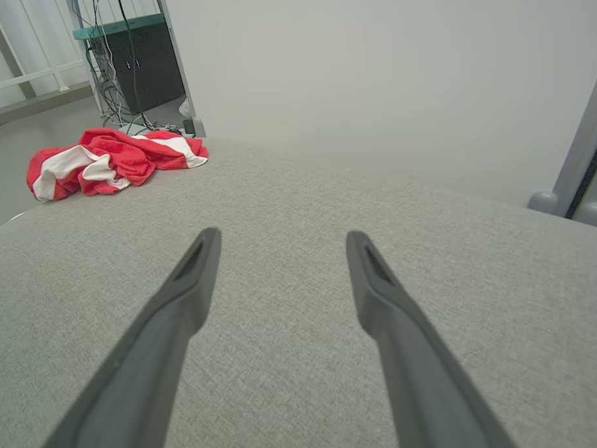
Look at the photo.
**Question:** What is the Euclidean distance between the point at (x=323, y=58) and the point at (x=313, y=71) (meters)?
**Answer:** 0.040 m

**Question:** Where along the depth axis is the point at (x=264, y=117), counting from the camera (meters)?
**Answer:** 0.869 m

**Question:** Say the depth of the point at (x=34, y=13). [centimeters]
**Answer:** 199.1 cm

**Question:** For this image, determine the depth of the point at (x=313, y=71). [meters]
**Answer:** 0.703 m

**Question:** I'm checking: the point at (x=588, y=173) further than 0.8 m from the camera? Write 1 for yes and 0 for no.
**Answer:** 0

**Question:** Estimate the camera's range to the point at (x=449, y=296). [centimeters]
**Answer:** 23.6 cm

